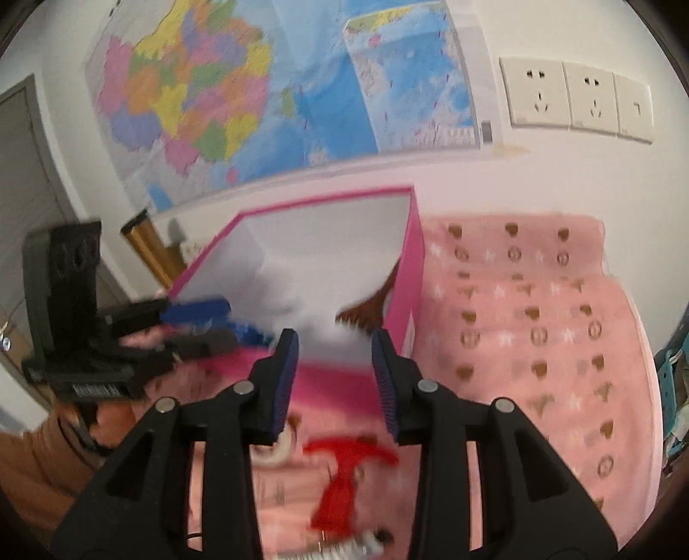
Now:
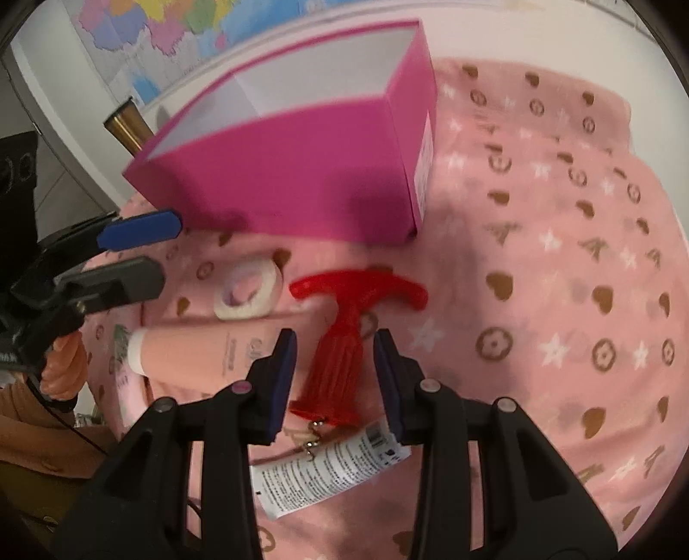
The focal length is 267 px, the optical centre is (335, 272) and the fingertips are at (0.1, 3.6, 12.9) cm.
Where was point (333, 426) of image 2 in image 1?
[334, 535]
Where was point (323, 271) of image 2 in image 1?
[326, 435]
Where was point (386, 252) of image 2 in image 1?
[371, 423]
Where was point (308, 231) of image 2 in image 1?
[315, 404]
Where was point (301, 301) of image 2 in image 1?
[311, 455]
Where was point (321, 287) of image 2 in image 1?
[324, 447]
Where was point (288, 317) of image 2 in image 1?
[301, 468]
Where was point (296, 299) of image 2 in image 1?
[307, 454]
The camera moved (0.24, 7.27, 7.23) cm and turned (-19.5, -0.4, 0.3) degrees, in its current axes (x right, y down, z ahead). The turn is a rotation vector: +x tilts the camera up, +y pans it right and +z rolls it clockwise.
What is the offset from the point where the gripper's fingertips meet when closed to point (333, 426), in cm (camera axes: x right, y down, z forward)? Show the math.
Same point in image 1: (334, 535)
Lens distortion: too large to triangulate
Depth ≈ 12.3 cm
Right of the camera ≈ -0.1 cm
Down from the camera ≈ 8.1 cm
Offset = (right, down, depth) − fingertips = (-0.1, 8.1, 12.3) − (0.1, 3.6, 12.9) = (-0.2, 4.5, -0.6) cm
Between the fingers? no
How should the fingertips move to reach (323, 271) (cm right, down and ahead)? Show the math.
Same point in image 1: (326, 435)
Lens distortion: too large to triangulate
Depth ≈ 18.5 cm
Right of the camera = (x − centre x) × depth ÷ focal length = (323 − 335) × 18.5 ÷ 267 = -0.8 cm
Down from the camera = (y − centre y) × depth ÷ focal length = (271 − 272) × 18.5 ÷ 267 = -0.1 cm
Offset = (right, down, depth) − fingertips = (-0.8, -0.1, 18.5) − (0.1, 3.6, 12.9) = (-0.9, -3.7, 5.6) cm
Between the fingers? no
